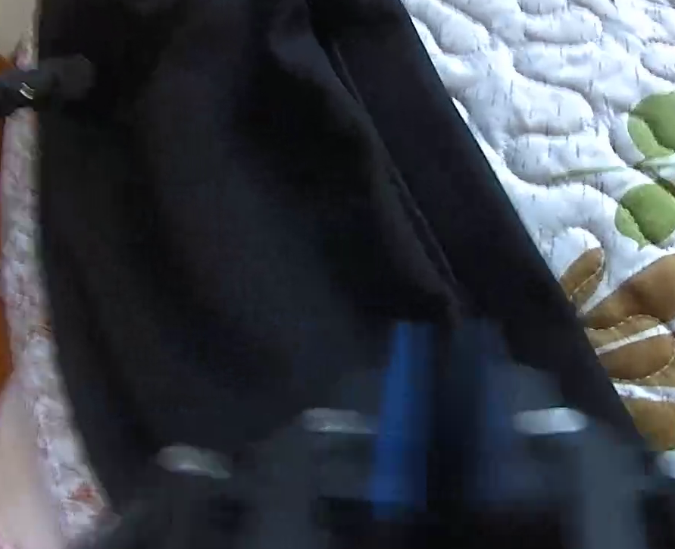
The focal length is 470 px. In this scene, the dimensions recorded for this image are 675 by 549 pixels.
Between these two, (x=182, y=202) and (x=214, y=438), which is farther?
(x=182, y=202)

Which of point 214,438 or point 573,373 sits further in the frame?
point 214,438

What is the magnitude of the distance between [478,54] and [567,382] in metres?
0.12

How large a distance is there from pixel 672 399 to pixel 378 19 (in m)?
0.17

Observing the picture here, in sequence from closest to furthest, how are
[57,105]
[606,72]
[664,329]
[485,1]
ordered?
[664,329], [606,72], [485,1], [57,105]

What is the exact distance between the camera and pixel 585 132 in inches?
4.98

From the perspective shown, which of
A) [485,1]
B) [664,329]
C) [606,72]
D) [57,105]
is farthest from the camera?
[57,105]

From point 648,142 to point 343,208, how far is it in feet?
0.33

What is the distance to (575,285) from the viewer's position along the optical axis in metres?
0.12

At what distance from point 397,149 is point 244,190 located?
0.06 metres

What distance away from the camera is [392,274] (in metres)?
0.14

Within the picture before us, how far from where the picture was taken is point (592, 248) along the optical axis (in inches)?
4.71

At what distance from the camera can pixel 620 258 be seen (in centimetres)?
11.5

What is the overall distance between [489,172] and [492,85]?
35 millimetres

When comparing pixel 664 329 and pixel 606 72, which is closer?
pixel 664 329

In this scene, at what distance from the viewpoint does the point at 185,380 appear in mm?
155

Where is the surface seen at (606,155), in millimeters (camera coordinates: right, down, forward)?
(82, -36, 122)

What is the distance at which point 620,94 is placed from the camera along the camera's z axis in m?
0.12

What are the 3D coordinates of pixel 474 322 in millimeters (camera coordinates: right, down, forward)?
(37, 14, 122)

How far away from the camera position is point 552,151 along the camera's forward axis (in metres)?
0.13

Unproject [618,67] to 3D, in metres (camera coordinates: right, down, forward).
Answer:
(0.093, -0.070, 0.125)

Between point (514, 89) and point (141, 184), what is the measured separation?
0.15 meters

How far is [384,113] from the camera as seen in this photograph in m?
0.15
